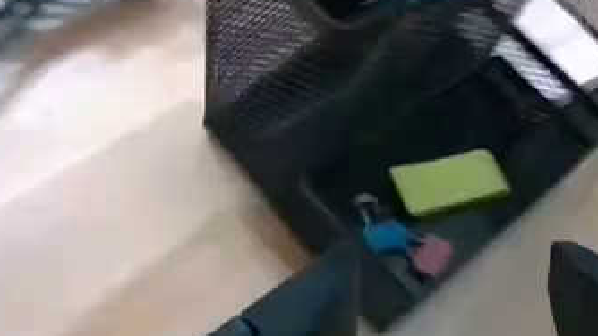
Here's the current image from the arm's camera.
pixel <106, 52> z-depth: 0.247 metres.
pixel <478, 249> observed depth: 0.213 metres.
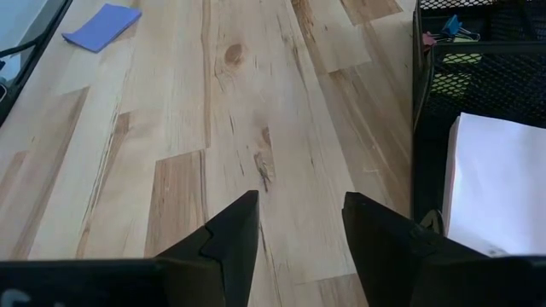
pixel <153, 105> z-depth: 0.244 metres.
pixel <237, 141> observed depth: 0.199 metres.
